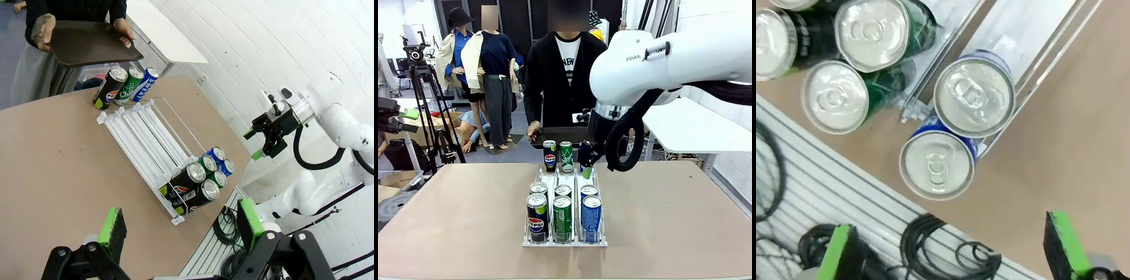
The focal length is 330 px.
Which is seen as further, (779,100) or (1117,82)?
(779,100)

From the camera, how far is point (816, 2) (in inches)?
7.86

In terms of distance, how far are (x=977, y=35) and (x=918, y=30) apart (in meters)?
0.116

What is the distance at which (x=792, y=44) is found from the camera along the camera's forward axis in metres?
0.209

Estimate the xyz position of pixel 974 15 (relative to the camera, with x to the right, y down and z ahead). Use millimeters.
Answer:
(30, -123, 312)

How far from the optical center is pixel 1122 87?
0.318 m

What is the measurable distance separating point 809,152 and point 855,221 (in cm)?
15.4

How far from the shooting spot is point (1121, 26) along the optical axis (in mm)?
297

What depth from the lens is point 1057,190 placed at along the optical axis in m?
0.367

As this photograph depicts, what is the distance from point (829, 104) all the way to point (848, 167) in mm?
364

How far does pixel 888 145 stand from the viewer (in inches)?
14.93

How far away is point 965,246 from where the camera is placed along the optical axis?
0.571 meters

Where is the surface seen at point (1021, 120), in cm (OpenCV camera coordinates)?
(8.4, -2.1, 34.7)

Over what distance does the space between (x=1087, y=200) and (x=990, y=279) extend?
31.6 centimetres

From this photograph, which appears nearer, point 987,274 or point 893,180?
point 893,180

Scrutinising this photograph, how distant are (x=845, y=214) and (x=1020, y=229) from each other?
0.351 meters

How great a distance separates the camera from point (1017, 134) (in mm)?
353

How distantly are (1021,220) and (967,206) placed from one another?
0.069 metres

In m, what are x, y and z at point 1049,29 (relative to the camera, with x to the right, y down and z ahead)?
(0.105, -0.110, 0.305)

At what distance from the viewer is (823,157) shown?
56.8 centimetres

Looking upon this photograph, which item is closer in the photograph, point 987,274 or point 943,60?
point 943,60

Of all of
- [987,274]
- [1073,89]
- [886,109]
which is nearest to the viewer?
[1073,89]

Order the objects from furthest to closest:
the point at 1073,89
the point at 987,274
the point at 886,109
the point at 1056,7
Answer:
the point at 987,274, the point at 886,109, the point at 1073,89, the point at 1056,7
